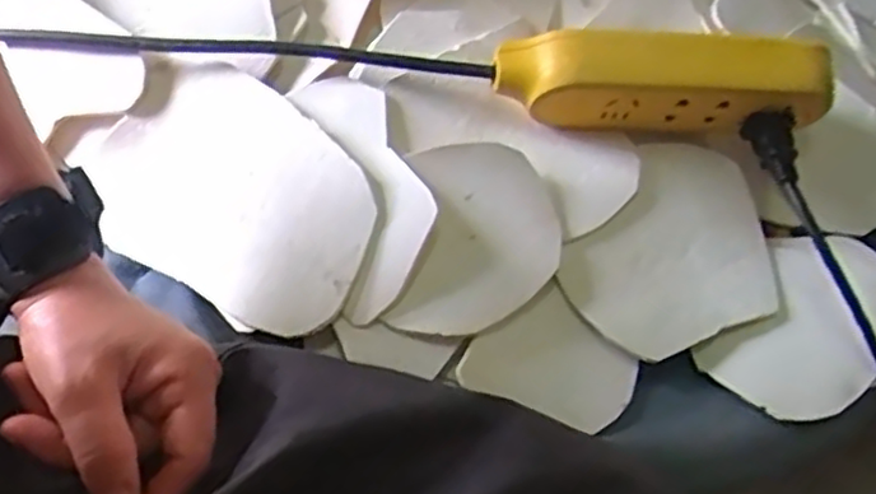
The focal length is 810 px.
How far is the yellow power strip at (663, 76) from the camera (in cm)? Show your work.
Endpoints: (495, 73), (833, 88)
True size ≈ 19.2 cm
Size in pixels = √((833 - 495)² + (88 - 73)²) = 338 px
Distance = focal length × true size / size in pixels = 810 × 19.2 / 338 = 46.0 cm
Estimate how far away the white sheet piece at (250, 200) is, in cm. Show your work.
Endpoints: (108, 135), (354, 277)
True size ≈ 14.8 cm
Size in pixels = √((354 - 108)² + (277 - 135)²) = 284 px
Distance = focal length × true size / size in pixels = 810 × 14.8 / 284 = 42.2 cm
